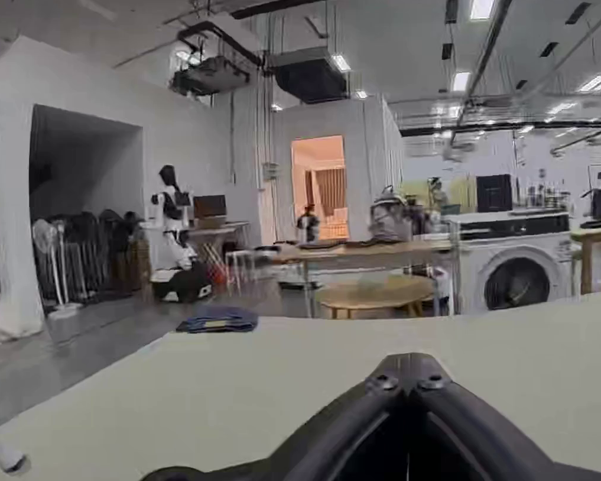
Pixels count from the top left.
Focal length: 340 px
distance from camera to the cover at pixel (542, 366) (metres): 0.605
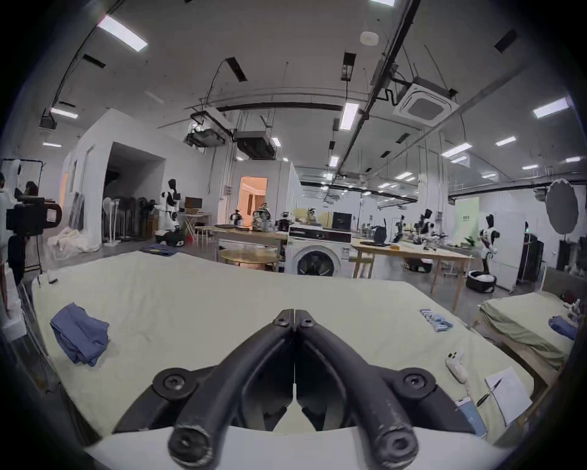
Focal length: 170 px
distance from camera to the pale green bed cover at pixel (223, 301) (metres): 0.652
